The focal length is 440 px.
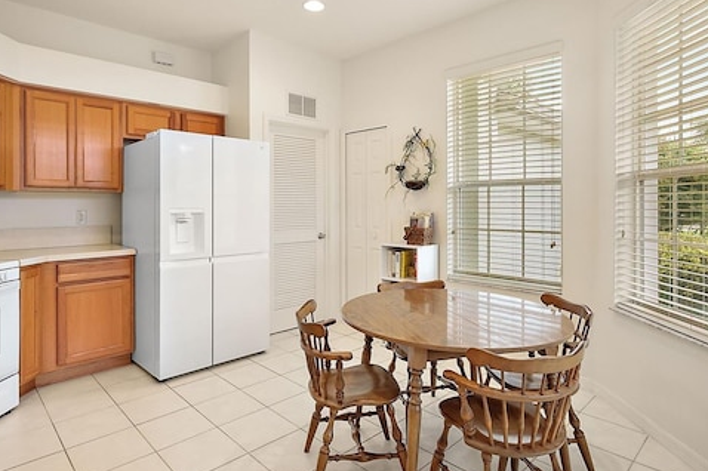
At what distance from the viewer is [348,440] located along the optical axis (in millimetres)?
2498

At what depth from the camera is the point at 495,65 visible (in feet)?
11.5

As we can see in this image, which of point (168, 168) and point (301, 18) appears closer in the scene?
point (168, 168)

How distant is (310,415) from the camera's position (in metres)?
2.76

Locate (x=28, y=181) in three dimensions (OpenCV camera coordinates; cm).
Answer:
(-241, -40, 313)

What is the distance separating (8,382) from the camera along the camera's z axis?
2.66 m

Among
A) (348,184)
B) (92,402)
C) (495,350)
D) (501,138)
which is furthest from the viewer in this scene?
(348,184)

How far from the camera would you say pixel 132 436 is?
8.17 feet

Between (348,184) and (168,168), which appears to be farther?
(348,184)

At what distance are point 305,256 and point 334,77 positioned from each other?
77.5 inches

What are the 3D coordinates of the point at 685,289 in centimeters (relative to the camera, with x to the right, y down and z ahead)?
(171, 27, 234)

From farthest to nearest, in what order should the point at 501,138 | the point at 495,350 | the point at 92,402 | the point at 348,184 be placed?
the point at 348,184
the point at 501,138
the point at 92,402
the point at 495,350

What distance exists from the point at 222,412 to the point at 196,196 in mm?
1545

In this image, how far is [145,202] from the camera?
3.25m

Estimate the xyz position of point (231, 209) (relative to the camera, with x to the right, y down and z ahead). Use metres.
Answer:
(-0.99, -0.22, 3.50)

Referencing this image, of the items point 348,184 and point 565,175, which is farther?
point 348,184

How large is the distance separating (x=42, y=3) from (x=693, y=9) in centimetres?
438

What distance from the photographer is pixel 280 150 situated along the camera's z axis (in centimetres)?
429

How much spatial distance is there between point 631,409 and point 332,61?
398cm

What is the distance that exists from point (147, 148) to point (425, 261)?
2.47 m

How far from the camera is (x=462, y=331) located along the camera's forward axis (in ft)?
6.53

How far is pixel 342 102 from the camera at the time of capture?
4.74m

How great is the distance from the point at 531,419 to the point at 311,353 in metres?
0.92
